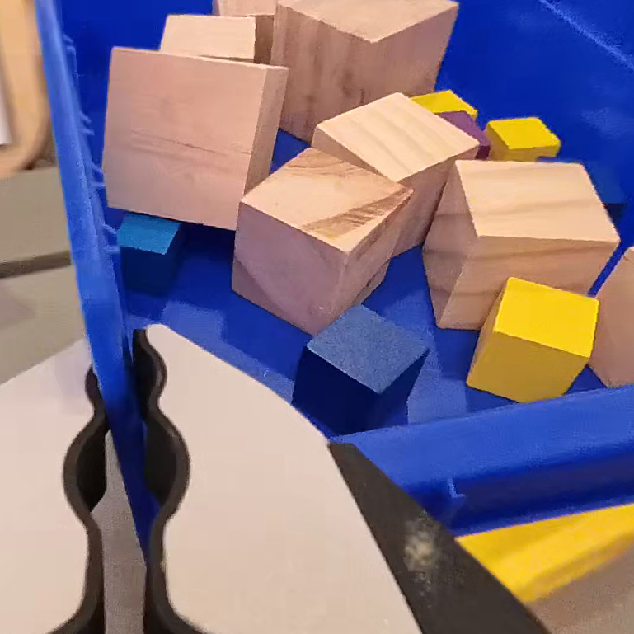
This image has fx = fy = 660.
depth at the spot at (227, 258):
246 mm.
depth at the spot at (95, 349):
108 mm.
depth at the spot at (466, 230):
223 mm.
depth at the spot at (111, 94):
215 mm.
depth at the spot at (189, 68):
209 mm.
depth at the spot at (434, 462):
140 mm.
